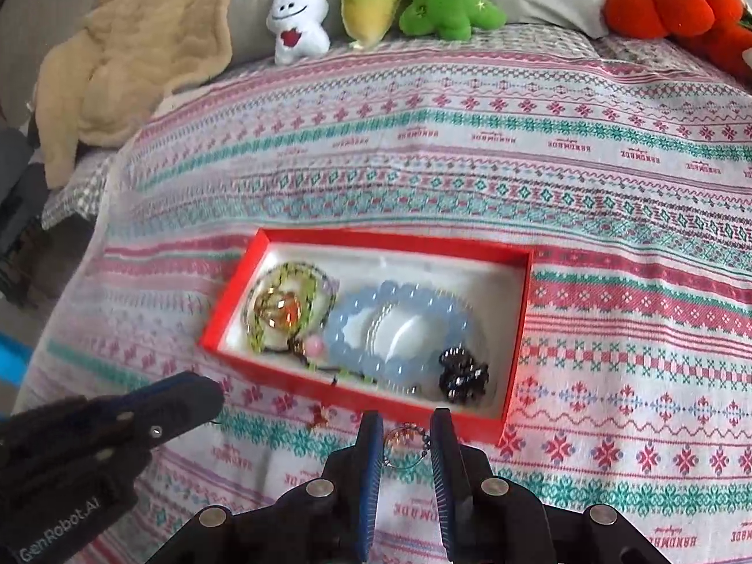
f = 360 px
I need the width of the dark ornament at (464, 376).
2.2 cm
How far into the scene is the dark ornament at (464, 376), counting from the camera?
15.7 cm
